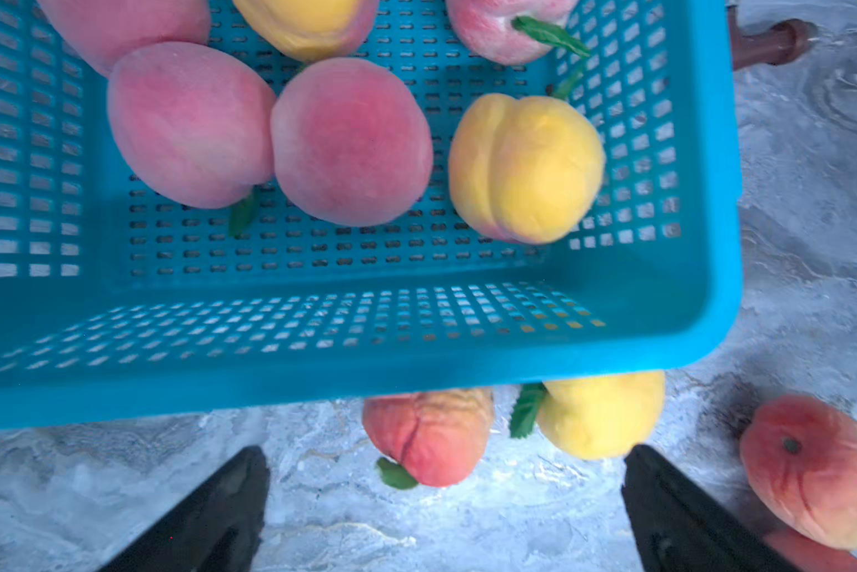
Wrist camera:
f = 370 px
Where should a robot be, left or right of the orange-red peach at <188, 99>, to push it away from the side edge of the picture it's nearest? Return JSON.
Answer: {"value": "left"}
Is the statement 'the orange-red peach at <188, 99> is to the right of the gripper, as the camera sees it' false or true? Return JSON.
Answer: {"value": "false"}
